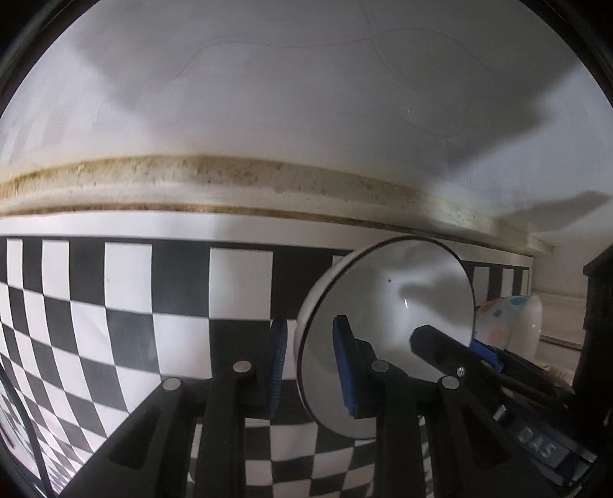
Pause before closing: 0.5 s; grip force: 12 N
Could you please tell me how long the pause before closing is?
The pause before closing is 0.5 s.

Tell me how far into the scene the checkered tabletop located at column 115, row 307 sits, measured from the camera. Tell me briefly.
About 10.4 cm from the camera.

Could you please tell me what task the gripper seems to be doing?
It seems to be reaching for or handling a white, dark-rimmed container.

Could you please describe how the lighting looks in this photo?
The lighting is fairly dim and uneven, with soft shadows on the pale surface at the top.

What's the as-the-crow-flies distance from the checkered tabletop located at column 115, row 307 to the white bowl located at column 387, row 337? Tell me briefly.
About 17.7 cm.

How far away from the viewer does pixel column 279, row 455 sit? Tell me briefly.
That's 13.5 cm.

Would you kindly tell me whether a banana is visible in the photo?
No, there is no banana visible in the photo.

